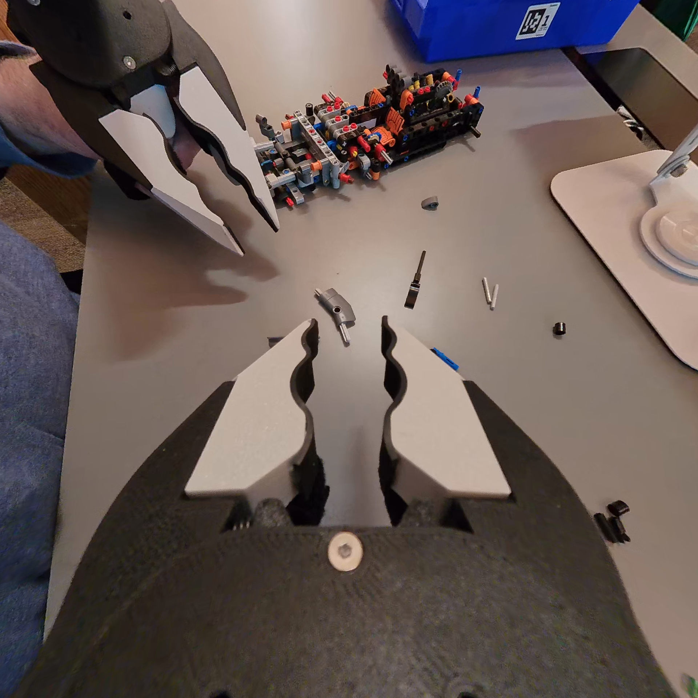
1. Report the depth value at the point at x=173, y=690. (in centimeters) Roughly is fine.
4
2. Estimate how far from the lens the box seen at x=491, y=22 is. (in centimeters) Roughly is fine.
35
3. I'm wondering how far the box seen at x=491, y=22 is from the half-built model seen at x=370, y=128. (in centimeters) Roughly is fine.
22
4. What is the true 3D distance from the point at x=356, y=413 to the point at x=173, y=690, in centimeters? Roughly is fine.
18
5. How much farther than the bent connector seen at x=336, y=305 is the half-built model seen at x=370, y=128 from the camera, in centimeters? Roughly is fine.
6
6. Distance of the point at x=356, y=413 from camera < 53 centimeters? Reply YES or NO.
YES
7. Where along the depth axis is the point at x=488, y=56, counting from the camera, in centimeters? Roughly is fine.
38
